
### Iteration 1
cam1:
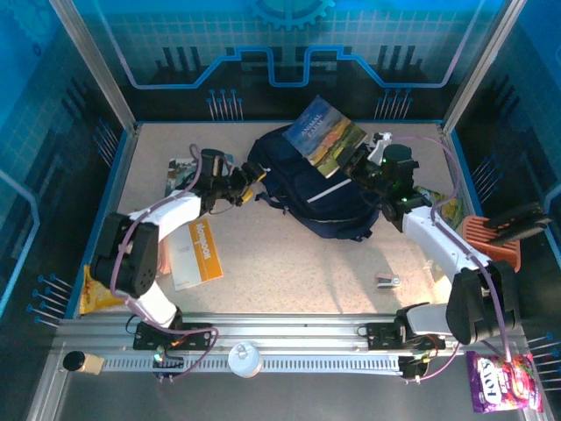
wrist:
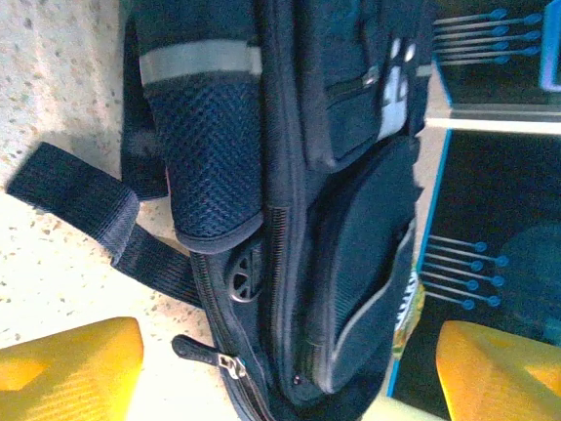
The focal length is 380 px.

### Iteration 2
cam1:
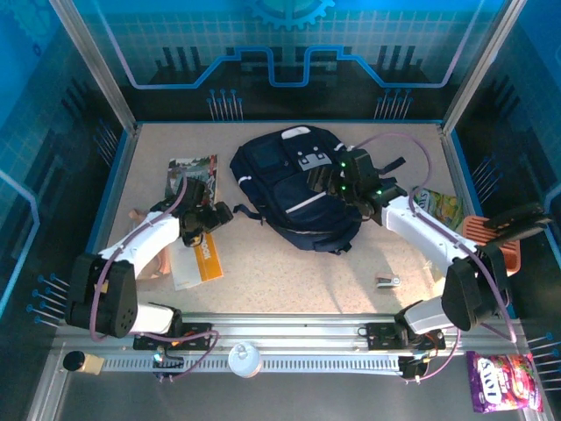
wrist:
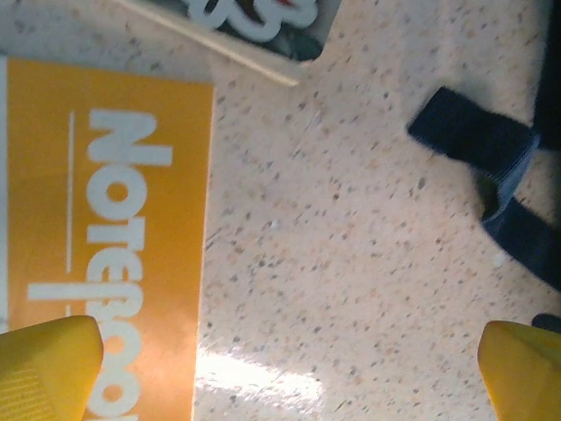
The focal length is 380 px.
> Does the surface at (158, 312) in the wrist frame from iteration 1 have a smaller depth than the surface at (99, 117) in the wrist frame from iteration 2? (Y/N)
N
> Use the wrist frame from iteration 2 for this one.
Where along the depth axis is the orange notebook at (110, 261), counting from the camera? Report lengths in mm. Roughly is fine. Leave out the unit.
131
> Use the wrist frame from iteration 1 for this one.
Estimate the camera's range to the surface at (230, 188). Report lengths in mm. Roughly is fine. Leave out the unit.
157
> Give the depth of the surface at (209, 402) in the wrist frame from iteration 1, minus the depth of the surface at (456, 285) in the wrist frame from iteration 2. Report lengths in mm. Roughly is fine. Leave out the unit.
91
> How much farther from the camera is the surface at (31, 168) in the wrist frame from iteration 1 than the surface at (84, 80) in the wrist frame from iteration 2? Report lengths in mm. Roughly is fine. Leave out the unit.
31
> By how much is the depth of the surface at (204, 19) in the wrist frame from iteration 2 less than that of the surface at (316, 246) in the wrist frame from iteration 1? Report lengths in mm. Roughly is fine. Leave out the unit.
96
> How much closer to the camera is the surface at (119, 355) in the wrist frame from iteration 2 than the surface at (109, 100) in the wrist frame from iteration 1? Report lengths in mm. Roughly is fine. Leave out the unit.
35
